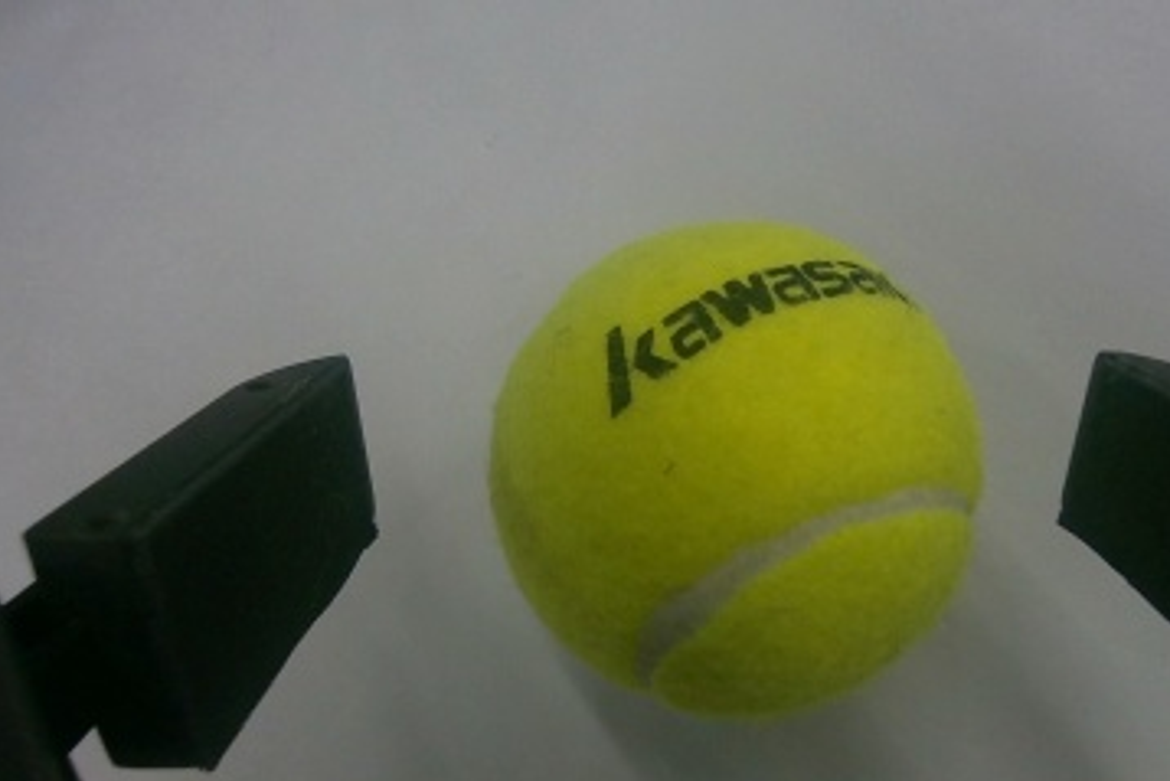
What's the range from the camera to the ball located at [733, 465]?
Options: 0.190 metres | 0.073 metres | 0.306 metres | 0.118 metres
0.073 metres
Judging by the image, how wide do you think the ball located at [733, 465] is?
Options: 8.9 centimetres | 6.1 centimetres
6.1 centimetres
